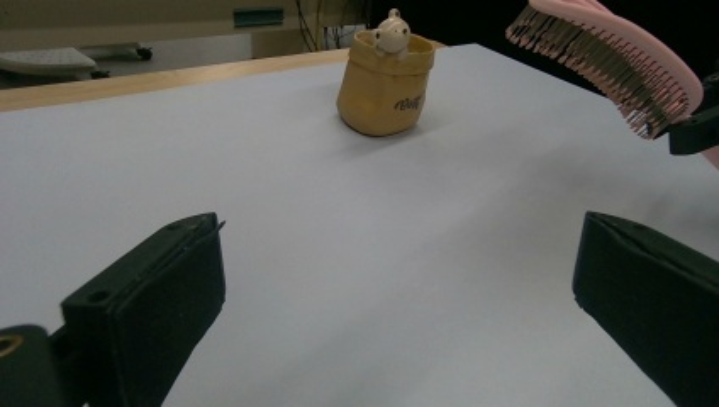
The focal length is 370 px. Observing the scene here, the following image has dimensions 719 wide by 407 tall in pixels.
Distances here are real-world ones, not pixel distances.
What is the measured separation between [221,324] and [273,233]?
2.70 inches

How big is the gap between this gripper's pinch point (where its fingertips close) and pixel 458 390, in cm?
10.7

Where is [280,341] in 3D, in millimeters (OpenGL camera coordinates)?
(-39, -67, -179)

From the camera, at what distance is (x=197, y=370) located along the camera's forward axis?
16.3cm

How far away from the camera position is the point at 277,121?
0.346 meters

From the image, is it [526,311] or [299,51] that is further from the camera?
[299,51]

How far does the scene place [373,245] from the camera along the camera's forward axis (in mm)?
239

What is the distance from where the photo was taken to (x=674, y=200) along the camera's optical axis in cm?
33.2

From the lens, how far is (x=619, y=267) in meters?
0.077

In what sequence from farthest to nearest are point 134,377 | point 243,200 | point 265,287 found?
1. point 243,200
2. point 265,287
3. point 134,377

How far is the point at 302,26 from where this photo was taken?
62.74 inches

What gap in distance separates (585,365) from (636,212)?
181 mm

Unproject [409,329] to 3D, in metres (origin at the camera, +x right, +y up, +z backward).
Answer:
(0.026, -0.067, -0.194)

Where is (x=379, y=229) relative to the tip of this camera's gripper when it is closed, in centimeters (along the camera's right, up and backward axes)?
(0.3, -1.0, -13.6)

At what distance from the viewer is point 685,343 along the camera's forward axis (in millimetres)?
65

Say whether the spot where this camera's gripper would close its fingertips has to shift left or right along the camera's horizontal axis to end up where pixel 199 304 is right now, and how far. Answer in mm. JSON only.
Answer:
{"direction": "left", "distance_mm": 44}

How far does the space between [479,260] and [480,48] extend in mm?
525

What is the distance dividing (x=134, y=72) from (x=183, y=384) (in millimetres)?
1988

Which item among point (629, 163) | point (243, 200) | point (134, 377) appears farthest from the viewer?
point (629, 163)

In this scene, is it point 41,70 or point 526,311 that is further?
point 41,70

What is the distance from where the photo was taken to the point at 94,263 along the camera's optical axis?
199 mm

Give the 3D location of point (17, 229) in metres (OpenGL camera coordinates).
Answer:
(-0.196, -0.015, -0.209)

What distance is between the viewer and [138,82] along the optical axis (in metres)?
0.409

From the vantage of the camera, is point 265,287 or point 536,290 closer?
point 265,287

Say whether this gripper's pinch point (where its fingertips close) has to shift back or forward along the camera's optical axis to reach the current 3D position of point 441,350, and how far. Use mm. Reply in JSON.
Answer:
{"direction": "forward", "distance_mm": 74}

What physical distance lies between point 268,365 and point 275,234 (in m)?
0.085

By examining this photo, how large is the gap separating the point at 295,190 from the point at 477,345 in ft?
0.518
